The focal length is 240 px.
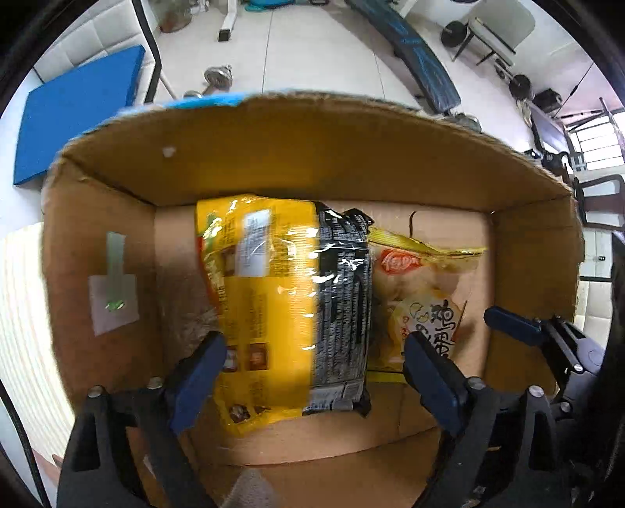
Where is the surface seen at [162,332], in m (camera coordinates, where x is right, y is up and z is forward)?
(-0.115, -0.052, 0.154)

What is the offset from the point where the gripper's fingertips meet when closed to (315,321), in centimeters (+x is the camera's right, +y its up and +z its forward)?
(0.2, 0.2, 0.8)

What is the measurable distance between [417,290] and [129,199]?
199 millimetres

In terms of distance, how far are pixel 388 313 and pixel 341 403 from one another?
7.2 centimetres

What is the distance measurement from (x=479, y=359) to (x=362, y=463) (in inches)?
6.51

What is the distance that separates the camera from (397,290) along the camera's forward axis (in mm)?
158

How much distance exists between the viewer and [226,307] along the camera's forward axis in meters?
0.132

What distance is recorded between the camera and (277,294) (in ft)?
0.435

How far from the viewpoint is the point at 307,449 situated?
173 millimetres

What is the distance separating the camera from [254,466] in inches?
6.63

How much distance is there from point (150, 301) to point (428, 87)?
4.287 ft

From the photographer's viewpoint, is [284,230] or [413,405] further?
[413,405]

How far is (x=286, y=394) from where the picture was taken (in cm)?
13.8

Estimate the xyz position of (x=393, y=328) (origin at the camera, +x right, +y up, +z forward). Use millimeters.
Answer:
(55, -45, 156)

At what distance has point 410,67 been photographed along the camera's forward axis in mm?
794

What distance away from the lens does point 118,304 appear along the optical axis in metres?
0.103

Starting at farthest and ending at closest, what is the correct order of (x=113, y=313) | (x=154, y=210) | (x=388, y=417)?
1. (x=388, y=417)
2. (x=154, y=210)
3. (x=113, y=313)

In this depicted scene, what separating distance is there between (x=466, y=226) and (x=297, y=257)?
17.5cm

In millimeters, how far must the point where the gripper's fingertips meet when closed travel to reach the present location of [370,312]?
43

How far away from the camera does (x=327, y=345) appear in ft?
0.467

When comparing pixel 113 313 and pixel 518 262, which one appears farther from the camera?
pixel 518 262

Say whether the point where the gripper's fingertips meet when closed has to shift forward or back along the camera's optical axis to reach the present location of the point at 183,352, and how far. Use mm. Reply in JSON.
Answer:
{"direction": "forward", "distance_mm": 24}

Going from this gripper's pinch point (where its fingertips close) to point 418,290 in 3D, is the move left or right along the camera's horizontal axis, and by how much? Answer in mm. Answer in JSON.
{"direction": "right", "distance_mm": 74}

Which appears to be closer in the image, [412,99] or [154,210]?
[154,210]

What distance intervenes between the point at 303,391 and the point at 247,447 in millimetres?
105

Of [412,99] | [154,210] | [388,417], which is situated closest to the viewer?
[154,210]

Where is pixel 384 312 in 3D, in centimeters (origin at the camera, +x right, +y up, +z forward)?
(4.9, -3.3, 15.9)
